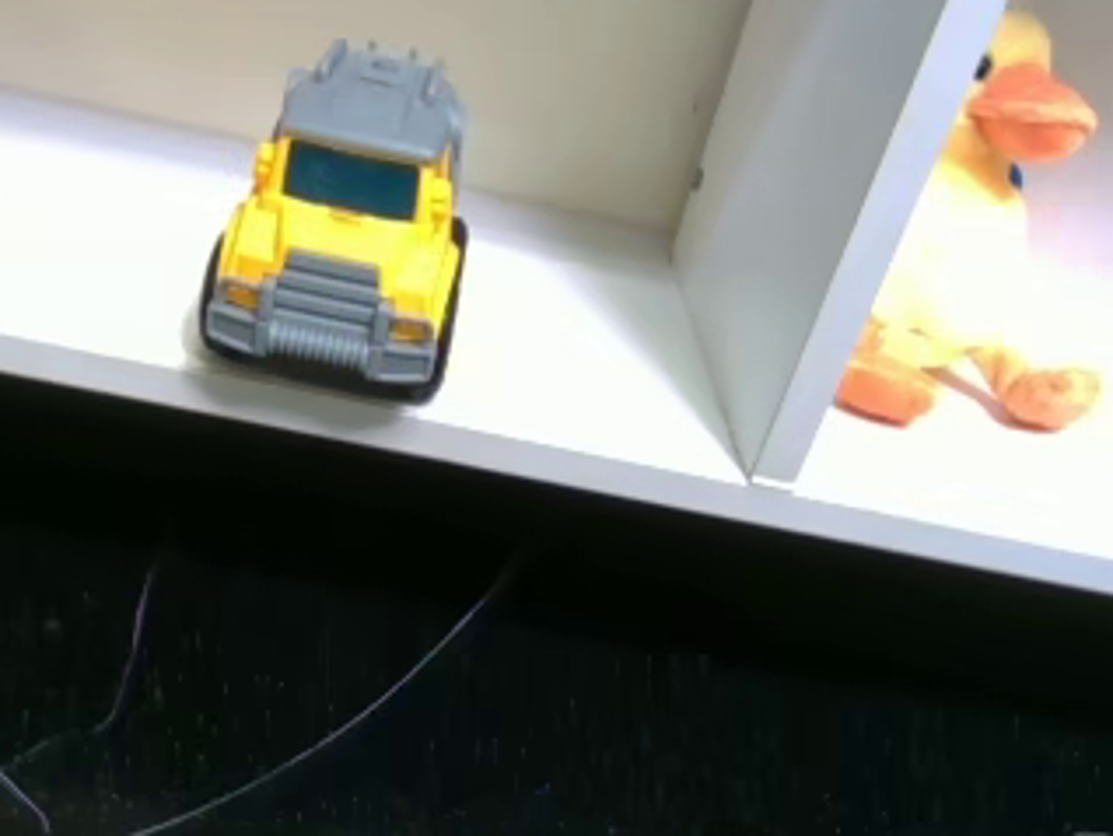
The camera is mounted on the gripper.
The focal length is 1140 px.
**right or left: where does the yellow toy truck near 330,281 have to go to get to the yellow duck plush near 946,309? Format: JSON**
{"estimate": "right"}

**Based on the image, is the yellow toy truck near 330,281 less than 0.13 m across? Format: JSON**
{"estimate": true}

